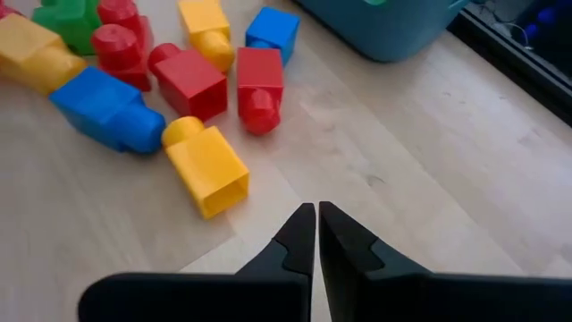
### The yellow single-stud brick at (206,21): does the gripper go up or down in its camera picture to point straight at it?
Shift up, then it points at the yellow single-stud brick at (206,21).

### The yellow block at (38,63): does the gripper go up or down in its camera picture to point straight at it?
Shift up, then it points at the yellow block at (38,63).

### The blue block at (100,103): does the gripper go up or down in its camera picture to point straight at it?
Shift up, then it points at the blue block at (100,103).

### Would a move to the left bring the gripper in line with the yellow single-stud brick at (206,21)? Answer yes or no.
Yes

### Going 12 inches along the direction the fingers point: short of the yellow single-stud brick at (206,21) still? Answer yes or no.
No

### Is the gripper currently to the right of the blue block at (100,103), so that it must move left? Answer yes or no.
Yes

